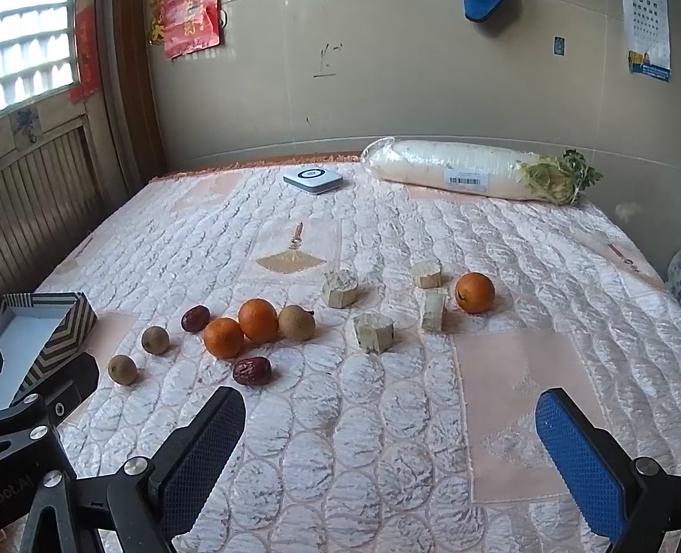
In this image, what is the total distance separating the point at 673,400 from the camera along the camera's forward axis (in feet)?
0.512

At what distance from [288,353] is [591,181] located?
46.5 cm

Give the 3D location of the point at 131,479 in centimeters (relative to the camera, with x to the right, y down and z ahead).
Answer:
(-5.1, 4.6, 6.0)

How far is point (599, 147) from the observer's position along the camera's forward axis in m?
0.706

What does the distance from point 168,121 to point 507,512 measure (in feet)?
3.333

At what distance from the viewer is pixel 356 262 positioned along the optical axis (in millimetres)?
347

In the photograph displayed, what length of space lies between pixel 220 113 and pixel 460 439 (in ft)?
2.860

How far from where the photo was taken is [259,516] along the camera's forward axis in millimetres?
156

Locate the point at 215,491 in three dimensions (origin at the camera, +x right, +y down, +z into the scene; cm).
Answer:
(-7.8, 12.4, 16.9)

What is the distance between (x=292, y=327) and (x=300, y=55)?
70.4cm

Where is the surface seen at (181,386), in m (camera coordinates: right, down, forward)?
(-0.123, 0.081, 0.235)

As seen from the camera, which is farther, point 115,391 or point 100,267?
point 100,267

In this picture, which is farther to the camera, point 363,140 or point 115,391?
point 363,140

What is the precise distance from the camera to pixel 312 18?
0.634 metres

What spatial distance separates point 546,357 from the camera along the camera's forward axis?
0.718 feet

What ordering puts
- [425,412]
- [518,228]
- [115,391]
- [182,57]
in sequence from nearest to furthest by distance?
[425,412] → [115,391] → [518,228] → [182,57]

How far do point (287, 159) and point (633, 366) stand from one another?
65.8 centimetres

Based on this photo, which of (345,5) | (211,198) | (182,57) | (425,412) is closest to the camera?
(425,412)

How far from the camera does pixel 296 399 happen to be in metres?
0.221

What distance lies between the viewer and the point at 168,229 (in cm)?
46.8

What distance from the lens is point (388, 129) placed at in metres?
0.775

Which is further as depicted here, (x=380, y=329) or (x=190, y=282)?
(x=190, y=282)

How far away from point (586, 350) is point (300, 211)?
1.220 ft
